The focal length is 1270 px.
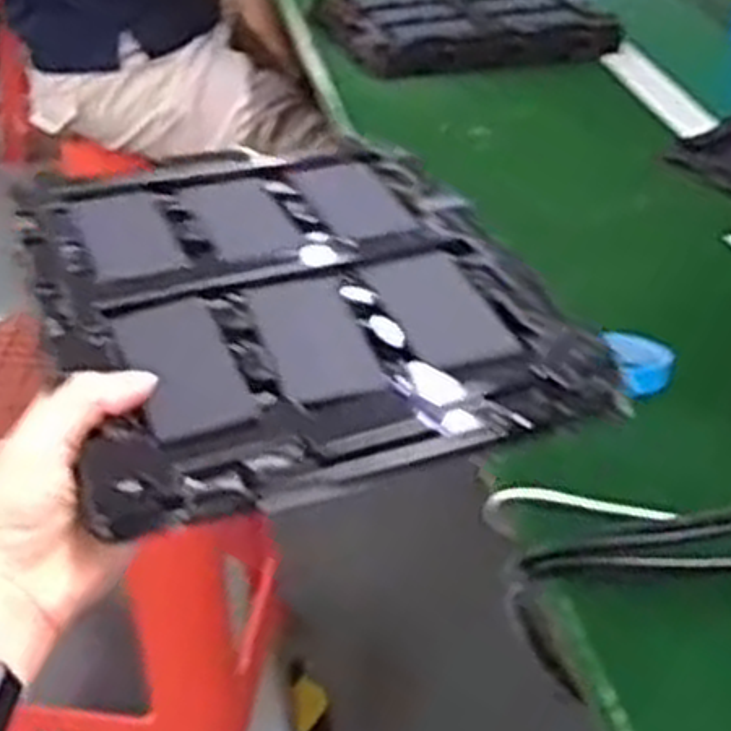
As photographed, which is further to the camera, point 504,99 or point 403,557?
point 403,557

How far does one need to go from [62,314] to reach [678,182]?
67.7 cm

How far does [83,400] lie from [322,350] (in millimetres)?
105

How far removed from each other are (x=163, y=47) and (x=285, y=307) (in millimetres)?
1481

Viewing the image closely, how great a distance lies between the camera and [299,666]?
5.617 feet

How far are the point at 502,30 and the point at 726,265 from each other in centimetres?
52.2

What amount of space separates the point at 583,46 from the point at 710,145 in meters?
0.28

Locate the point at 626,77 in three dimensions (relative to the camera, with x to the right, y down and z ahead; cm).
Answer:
(27.0, -29.9, 134.6)

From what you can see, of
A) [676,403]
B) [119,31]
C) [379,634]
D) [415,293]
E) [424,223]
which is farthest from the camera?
[119,31]

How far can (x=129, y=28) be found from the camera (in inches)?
74.77

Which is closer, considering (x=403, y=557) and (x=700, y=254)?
(x=700, y=254)

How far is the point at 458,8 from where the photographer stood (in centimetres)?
144.6

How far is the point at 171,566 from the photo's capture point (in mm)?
1390

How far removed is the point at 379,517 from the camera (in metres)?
1.72

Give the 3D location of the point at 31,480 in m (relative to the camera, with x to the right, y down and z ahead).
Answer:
(-0.128, 0.044, 0.481)

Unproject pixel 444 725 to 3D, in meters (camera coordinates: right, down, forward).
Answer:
(0.086, 0.392, 1.374)

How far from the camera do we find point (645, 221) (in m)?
1.03

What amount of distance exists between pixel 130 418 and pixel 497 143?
740mm

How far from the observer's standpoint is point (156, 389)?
51.6 cm

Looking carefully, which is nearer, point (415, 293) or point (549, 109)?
point (415, 293)

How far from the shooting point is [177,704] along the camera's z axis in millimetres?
1393

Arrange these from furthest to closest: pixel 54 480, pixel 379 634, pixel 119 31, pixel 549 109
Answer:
pixel 119 31 → pixel 379 634 → pixel 549 109 → pixel 54 480

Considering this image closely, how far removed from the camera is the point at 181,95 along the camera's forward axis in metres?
1.91
